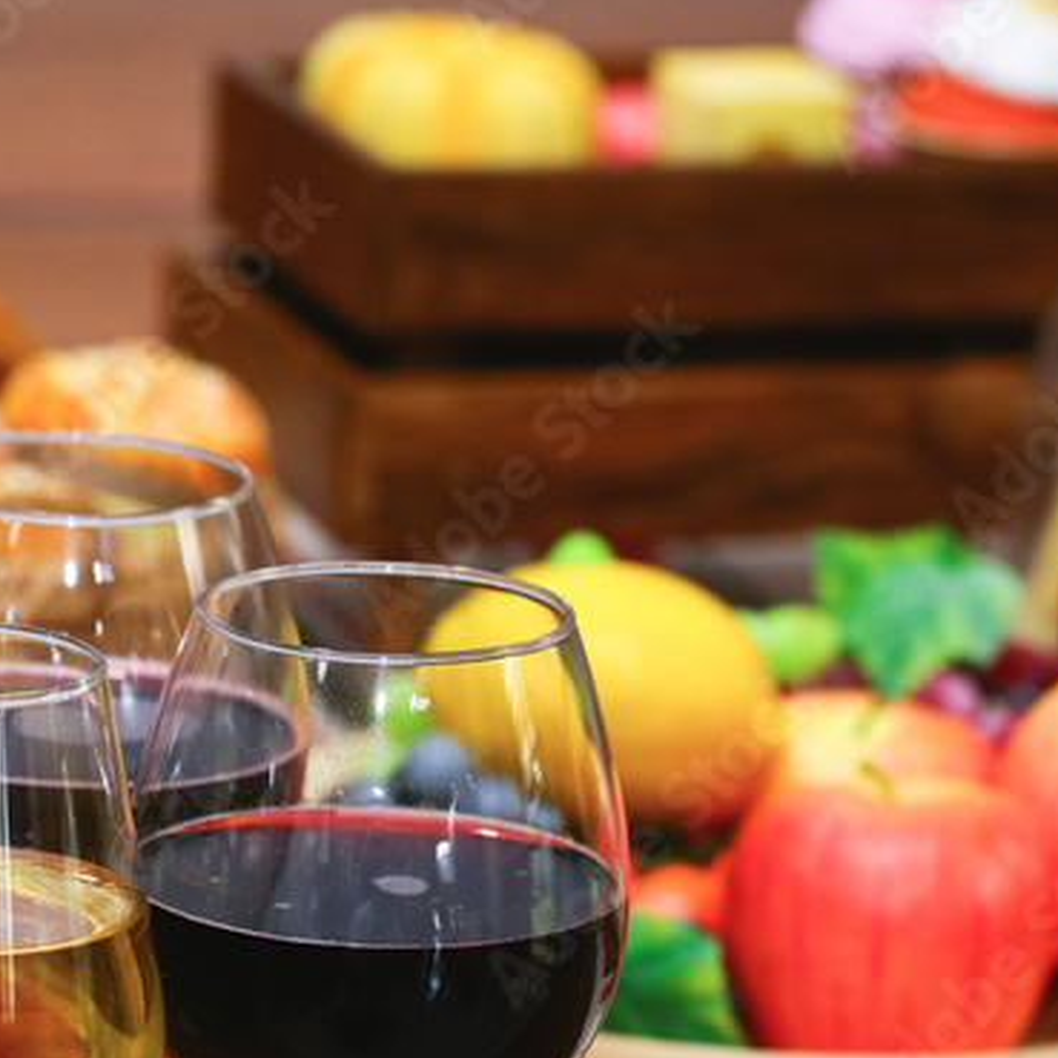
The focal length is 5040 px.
**How far is the stacked wooden box from me, looking through this camera?**
Somewhere near 149 centimeters.

**How far is the red wine glass at (377, 1002) from me, looking through this camera?**
Somewhere near 91 centimeters.

**How far is the lemon from me, looking through this camera?**
Somewhere near 117 centimeters.

